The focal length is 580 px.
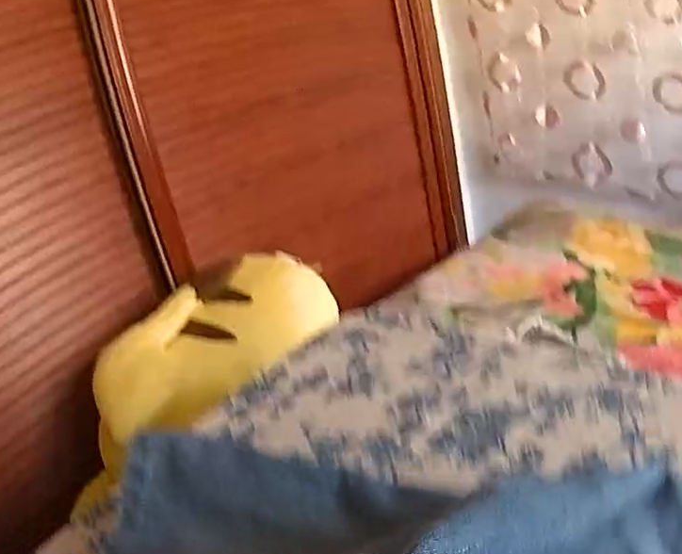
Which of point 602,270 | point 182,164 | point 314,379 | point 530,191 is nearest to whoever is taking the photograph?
point 314,379

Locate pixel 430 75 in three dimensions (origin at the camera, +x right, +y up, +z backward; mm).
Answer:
(196, 488, -1330)

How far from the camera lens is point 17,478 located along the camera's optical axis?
2.387 ft

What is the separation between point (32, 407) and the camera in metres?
0.75

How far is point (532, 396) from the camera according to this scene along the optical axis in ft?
1.25

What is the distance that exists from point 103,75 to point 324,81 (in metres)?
0.45

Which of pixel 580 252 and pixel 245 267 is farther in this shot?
pixel 580 252

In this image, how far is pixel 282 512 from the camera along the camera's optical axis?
26.1cm

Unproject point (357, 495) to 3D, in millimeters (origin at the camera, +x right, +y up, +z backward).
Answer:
(7, -101, -259)

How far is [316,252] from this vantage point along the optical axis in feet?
3.67

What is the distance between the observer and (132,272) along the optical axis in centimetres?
87.0

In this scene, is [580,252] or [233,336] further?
[580,252]

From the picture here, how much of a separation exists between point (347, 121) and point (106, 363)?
0.69m

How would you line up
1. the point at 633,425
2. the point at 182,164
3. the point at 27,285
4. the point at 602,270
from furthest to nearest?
the point at 602,270
the point at 182,164
the point at 27,285
the point at 633,425

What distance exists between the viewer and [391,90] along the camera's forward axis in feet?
4.10

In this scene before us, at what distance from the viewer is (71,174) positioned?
782 mm

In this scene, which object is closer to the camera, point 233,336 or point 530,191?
point 233,336

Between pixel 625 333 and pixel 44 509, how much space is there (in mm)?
989

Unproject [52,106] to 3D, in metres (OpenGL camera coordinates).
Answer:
(-0.410, 0.267, -0.748)

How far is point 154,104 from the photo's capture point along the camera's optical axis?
0.84 meters

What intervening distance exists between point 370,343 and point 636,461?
0.25m

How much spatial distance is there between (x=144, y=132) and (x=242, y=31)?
265mm

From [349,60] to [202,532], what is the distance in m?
1.05
